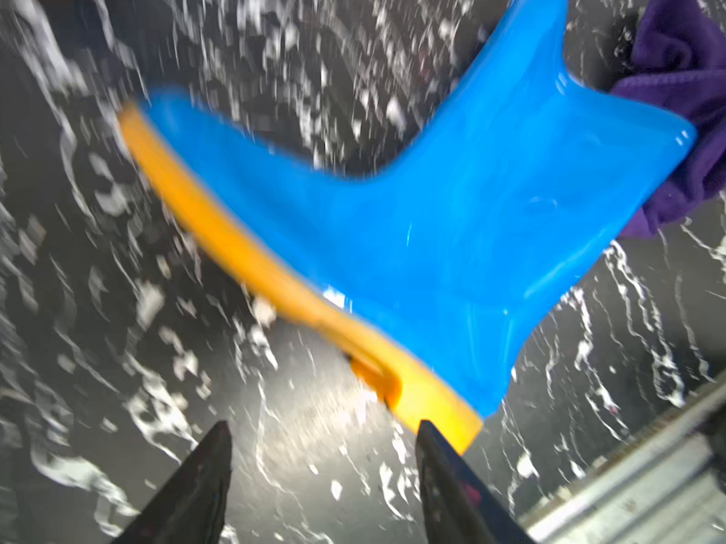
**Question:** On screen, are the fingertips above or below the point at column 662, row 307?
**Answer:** The fingertips appear below the point at column 662, row 307 in the frame.

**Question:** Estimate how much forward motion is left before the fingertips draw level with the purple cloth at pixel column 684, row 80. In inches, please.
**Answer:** 7.0 inches in the pointing direction.

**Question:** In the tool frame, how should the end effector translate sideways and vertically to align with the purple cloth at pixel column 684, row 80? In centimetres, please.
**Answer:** Go 24.9 centimetres right and 10.1 centimetres up.

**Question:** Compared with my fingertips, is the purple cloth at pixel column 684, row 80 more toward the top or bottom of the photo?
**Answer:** The purple cloth at pixel column 684, row 80 is closer to the top edge than the fingertips.

